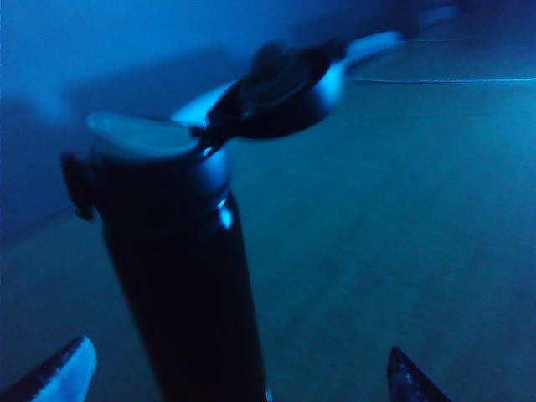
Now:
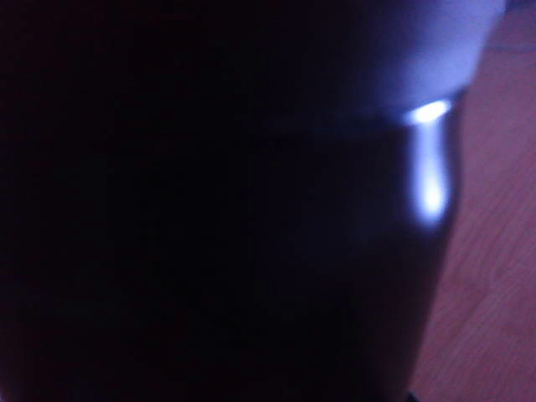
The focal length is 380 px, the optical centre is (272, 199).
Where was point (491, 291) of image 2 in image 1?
[352, 269]
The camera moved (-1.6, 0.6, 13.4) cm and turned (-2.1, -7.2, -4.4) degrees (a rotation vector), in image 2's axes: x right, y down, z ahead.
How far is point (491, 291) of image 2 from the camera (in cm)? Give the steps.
In image 1: (352, 269)
Lens distortion: small
Corrected for the turn = (352, 269) rotated by (2.1, 7.2, 4.4) degrees = (397, 265)
Disparity in x = 397 - 491 = -94 px
Pixels from centre = 397 - 272 = 125 px
Depth = (focal length * move right - pixels from centre * move ahead) / disparity = (380 * (-1.6) - 125 * 13.4) / (-94) = (-608 - 1675) / (-94) = -2283 / (-94) = 24.3 cm
